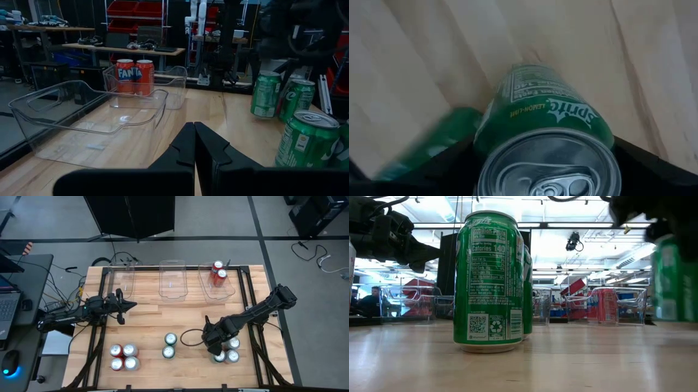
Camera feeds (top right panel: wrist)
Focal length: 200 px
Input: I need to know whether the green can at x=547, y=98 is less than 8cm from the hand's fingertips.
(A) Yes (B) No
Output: A
